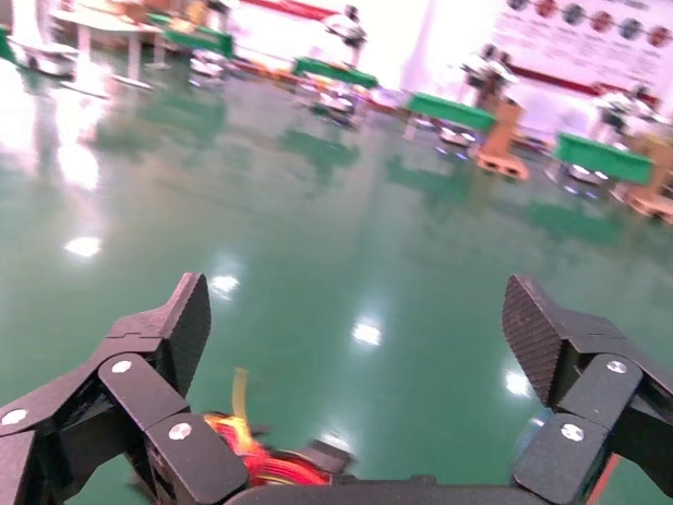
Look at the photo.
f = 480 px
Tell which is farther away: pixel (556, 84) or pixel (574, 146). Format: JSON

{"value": "pixel (556, 84)"}

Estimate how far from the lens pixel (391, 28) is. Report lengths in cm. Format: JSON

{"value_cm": 557}

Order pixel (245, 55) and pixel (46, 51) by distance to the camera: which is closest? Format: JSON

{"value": "pixel (46, 51)"}

